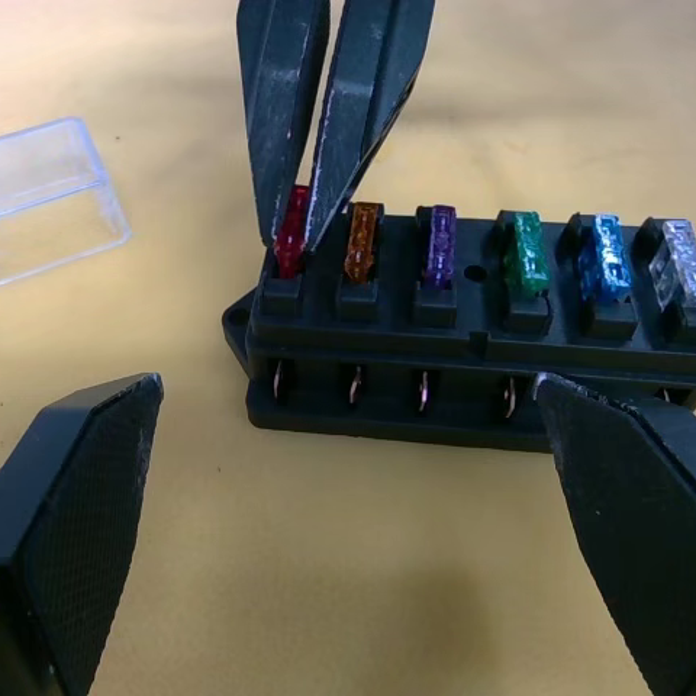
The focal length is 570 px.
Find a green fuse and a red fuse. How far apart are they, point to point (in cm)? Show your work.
Green fuse: pixel (524, 260), depth ~ 12.0 cm
Red fuse: pixel (289, 242), depth ~ 12.1 cm
Offset across the image ~ 5.0 cm
Depth offset = 12.1 - 12.0 = 0.1 cm
Total distance = sqrt(offset across the image**2 + depth offset**2) = sqrt(5.0**2 + 0.1**2) = 5.0 cm
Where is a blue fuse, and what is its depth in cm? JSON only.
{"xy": [605, 276], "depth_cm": 11.6}
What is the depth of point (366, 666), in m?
0.10
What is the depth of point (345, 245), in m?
0.13
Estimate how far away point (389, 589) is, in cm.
11.2
